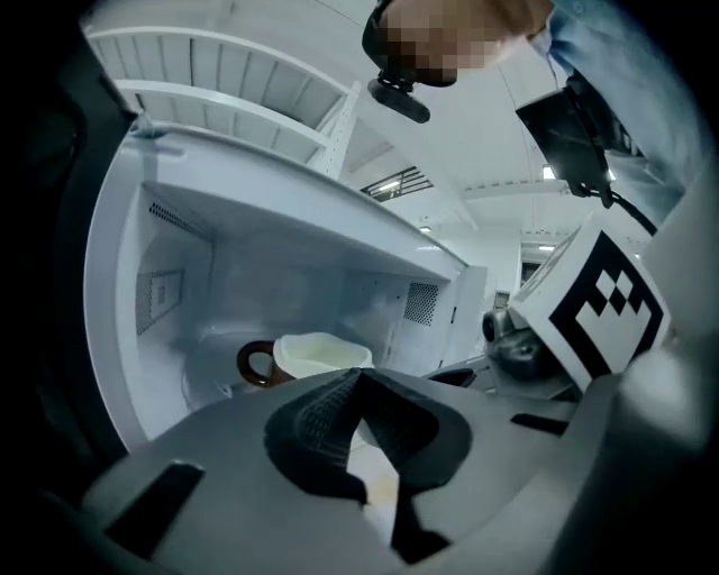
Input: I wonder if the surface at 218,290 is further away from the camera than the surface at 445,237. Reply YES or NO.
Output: NO
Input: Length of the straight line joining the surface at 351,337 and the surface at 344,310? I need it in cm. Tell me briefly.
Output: The distance of the surface at 351,337 from the surface at 344,310 is about 6.5 cm.
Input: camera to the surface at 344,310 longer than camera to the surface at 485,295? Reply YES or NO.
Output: YES
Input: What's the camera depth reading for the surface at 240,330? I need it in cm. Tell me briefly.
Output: The surface at 240,330 lies at roughly 29.6 cm from the camera.
